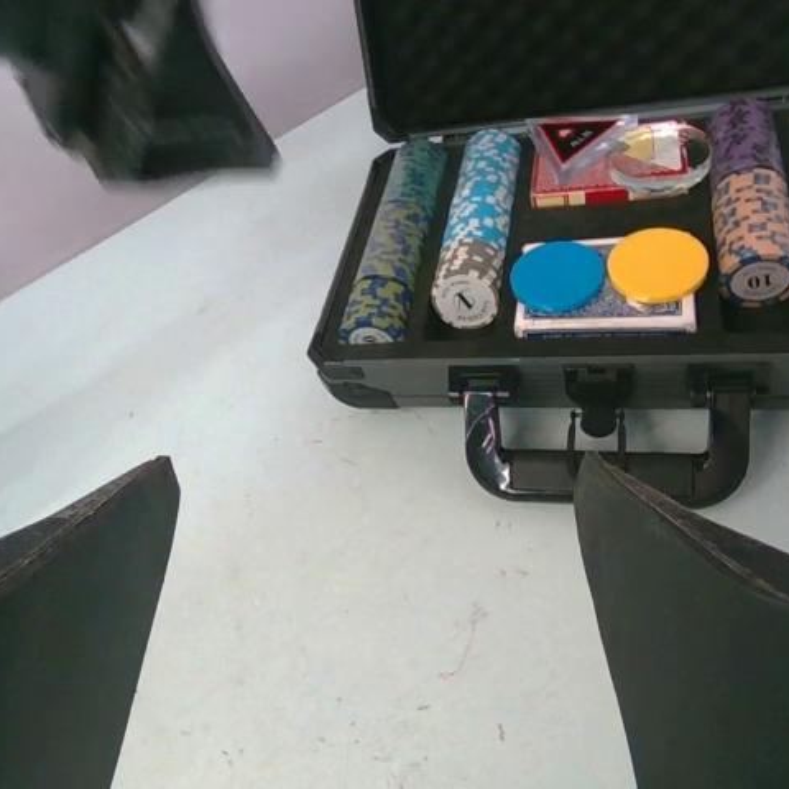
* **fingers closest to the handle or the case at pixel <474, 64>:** the handle
